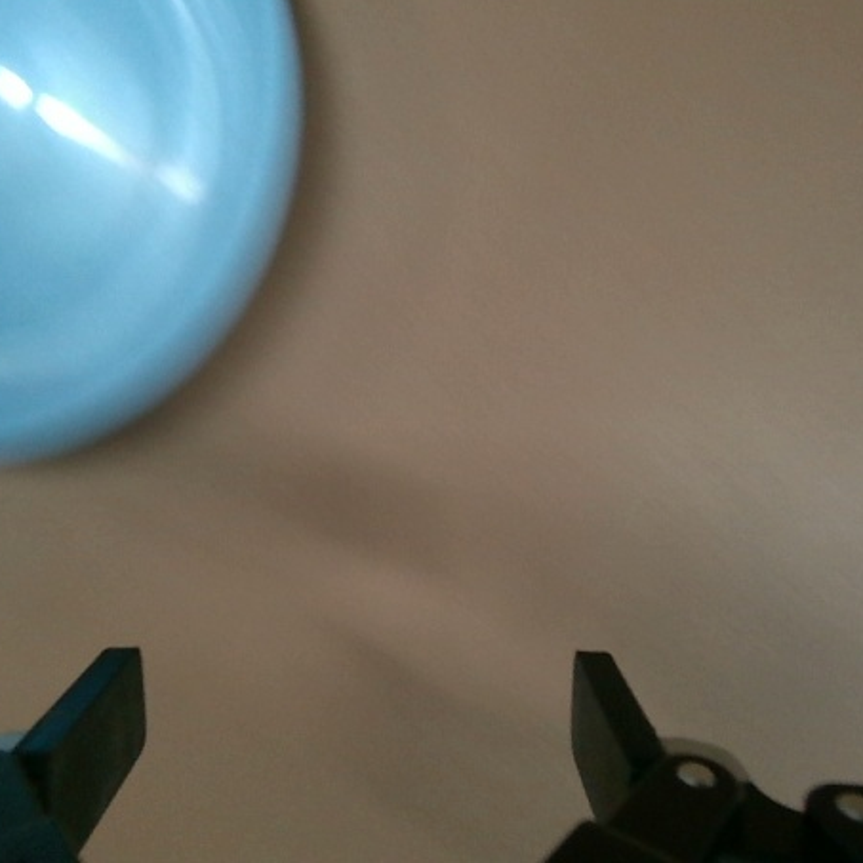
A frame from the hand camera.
How far is the blue plate at (73, 233) from the fingertips, broken down into sideways, up-down and forward-back? (Unit: inches) No need to be exact. Don't use digits. -> Left: three inches; up: four inches; forward: two inches
